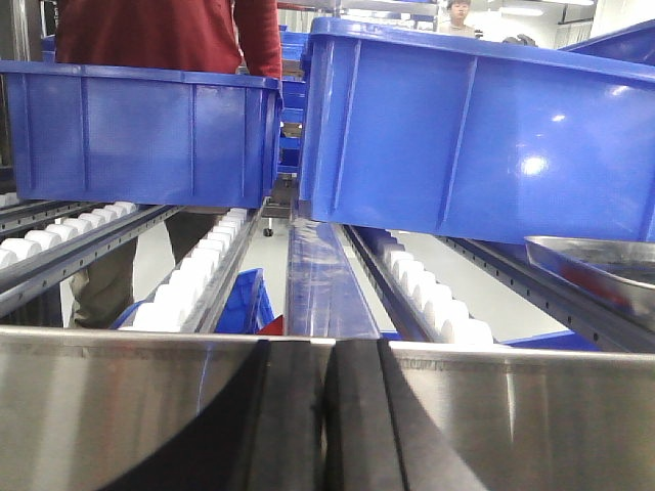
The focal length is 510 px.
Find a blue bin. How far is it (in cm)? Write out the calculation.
Pixel: (444, 135)
Endpoints: (470, 237), (492, 43)
Size in pixels = √((492 − 470)² + (237 − 43)²) = 195 px
Real size ≈ 17.7 cm
Depth = focal length × real size ÷ size in pixels = 510 × 17.7 ÷ 195 = 46.3 cm
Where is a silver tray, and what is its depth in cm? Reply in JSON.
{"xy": [610, 263], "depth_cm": 46.6}
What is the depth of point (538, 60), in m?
0.441
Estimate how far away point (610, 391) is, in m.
0.175
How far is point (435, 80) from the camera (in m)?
0.446
